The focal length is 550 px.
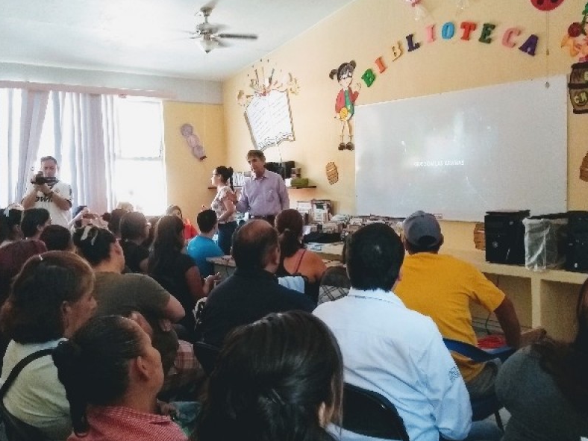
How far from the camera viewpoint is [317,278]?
2.85 metres

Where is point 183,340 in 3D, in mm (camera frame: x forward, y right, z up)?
(2836, -563, -615)

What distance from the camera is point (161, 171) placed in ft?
24.4

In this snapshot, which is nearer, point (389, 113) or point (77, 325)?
point (77, 325)

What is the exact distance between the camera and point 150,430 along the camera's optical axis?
3.84 ft

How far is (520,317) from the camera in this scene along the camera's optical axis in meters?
4.17

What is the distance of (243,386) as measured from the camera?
82 cm

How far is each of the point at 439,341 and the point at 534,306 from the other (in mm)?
2389

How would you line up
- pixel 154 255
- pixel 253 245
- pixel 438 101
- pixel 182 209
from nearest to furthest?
pixel 253 245 < pixel 154 255 < pixel 438 101 < pixel 182 209

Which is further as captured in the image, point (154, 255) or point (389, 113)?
point (389, 113)

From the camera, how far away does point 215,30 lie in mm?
5244

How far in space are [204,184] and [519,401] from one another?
6783 millimetres

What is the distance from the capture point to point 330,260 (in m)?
4.79

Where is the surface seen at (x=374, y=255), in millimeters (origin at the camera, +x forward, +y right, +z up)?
(1687, 247, -107)

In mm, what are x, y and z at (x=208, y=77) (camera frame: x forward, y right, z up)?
(7503, -1156, 1938)

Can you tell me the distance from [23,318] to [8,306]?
0.09m

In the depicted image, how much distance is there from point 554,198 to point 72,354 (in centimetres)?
358

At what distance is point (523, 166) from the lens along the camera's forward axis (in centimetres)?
408

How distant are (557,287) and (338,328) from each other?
2.65m

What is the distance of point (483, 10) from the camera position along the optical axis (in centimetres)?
425

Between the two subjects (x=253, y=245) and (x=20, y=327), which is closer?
(x=20, y=327)

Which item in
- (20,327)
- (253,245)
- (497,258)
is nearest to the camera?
(20,327)

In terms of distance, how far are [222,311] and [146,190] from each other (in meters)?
5.54
